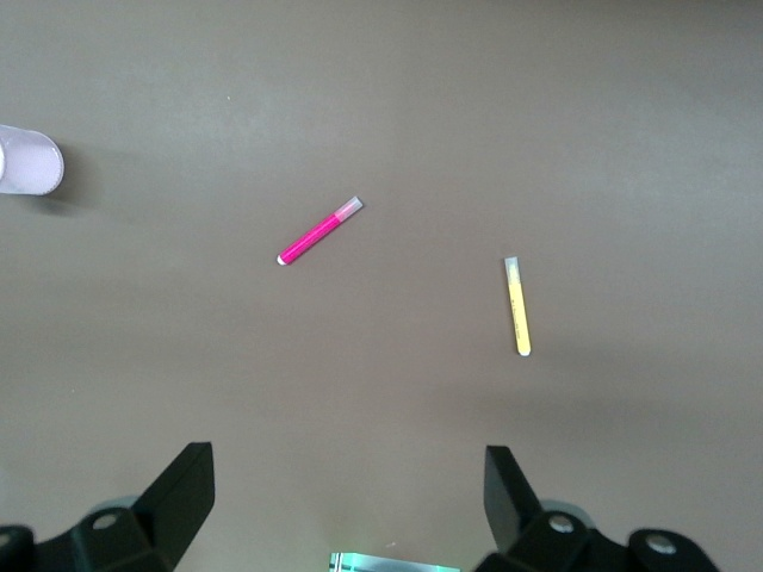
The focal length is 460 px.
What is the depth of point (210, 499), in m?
0.15
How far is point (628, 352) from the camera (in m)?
0.62
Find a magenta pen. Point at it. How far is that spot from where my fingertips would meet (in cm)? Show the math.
Where the fingertips would meet: at (354, 455), depth: about 16.4 cm
Magenta pen: at (351, 207), depth: about 59.8 cm
Forward = object depth - fingertip depth = 59.8 - 16.4 = 43.4 cm
Right of the fingertips: about -3.2 cm
Down from the fingertips: about -16.3 cm
Straight-line distance = sqrt(forward^2 + right^2 + down^2) = sqrt(43.4^2 + (-3.2)^2 + (-16.3)^2) = 46.5 cm
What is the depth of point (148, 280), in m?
0.64
